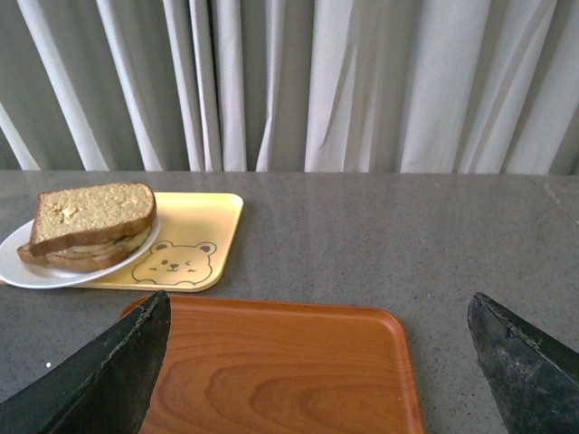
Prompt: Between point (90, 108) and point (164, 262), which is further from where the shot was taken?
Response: Point (90, 108).

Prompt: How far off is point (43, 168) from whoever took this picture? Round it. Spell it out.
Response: Seventy-six centimetres.

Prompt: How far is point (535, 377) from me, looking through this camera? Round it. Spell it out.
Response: Eight centimetres.

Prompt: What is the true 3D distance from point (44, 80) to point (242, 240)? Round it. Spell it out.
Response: Fifty-one centimetres.

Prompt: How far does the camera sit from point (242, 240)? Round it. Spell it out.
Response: Fifty-two centimetres.

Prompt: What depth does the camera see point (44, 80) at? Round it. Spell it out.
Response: Sixty-seven centimetres.

